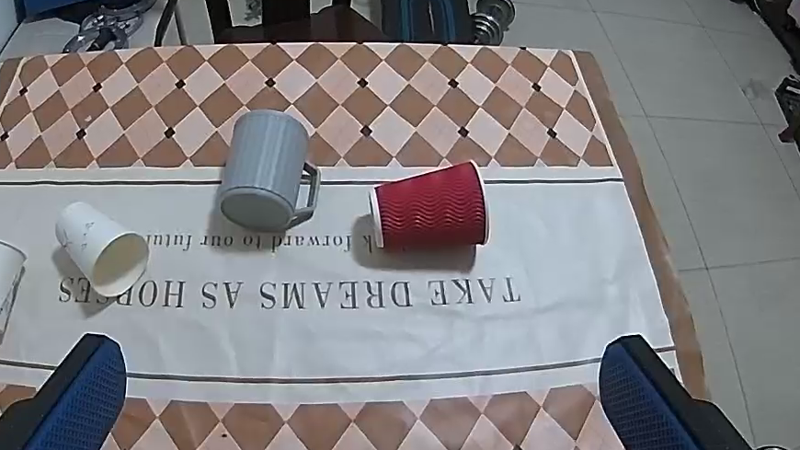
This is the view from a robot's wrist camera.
Measured end to end, the red ribbed cup is approximately 12 centimeters.
Measured from the camera, the grey mug is 59 centimeters away.
The width across the red ribbed cup works out to 8 centimeters.
Judging by eye, the red ribbed cup is 58 centimeters from the camera.
